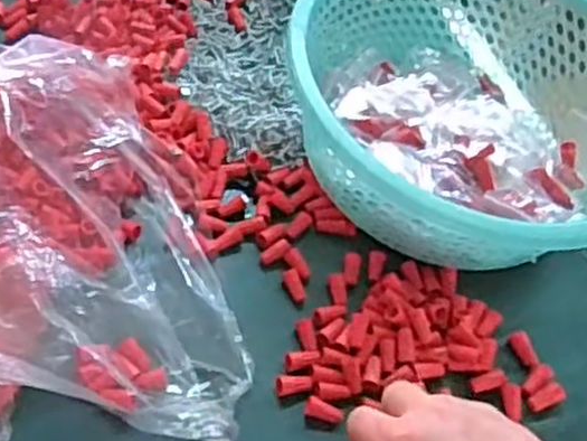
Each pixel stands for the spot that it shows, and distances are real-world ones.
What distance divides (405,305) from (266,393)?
0.377 ft

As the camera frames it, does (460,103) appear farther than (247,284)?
Yes

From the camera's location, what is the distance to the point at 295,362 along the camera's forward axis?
0.538 metres

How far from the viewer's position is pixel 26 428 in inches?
19.02

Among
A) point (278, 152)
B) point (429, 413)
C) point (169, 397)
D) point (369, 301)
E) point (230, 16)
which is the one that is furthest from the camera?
point (230, 16)

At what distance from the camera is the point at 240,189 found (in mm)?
626

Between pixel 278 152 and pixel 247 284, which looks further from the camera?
pixel 278 152

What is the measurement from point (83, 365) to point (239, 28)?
35.9 cm

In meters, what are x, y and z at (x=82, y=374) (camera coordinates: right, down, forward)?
(-0.132, 0.096, 0.496)

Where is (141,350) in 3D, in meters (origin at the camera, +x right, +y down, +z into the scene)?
(-0.099, 0.085, 0.523)

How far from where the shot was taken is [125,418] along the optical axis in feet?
1.632

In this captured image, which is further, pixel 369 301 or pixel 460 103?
pixel 460 103

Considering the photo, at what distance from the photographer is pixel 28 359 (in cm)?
48.1

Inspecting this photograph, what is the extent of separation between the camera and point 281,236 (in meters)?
0.601

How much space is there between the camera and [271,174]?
0.636 metres

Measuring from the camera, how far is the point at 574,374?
0.581 m

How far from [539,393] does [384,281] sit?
0.390ft

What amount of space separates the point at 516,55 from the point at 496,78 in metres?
0.026

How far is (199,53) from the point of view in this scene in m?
0.694

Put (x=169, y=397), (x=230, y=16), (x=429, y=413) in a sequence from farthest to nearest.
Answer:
1. (x=230, y=16)
2. (x=169, y=397)
3. (x=429, y=413)

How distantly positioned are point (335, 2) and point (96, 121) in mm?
205

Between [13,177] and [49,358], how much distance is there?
0.466ft

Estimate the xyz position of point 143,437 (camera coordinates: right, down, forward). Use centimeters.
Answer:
(-9.2, 13.3, 49.5)
